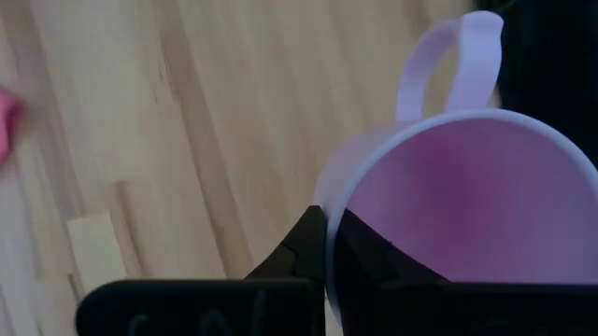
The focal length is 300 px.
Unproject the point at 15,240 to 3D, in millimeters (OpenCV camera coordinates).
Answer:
(-279, 68, 293)

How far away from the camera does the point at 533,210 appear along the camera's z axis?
4.56 inches

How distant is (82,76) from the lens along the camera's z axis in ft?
0.980

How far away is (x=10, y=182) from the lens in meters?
0.292

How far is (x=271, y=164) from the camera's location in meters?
0.279

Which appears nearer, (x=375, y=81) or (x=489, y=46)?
(x=489, y=46)

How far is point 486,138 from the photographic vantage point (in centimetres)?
11.3

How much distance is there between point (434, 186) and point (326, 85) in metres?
0.161

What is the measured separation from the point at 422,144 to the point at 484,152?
2.8 centimetres

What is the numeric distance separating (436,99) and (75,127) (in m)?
0.381

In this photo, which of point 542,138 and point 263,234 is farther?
point 263,234

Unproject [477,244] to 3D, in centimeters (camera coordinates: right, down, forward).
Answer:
(7.9, 3.3, 13.5)

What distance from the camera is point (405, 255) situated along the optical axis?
6.9 cm

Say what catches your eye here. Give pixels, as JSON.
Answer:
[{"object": "handle", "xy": [460, 64]}]

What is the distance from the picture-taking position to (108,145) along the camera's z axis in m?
0.302

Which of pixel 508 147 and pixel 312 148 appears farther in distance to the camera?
pixel 312 148

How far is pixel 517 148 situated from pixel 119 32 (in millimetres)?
352

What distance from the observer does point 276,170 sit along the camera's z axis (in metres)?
0.279
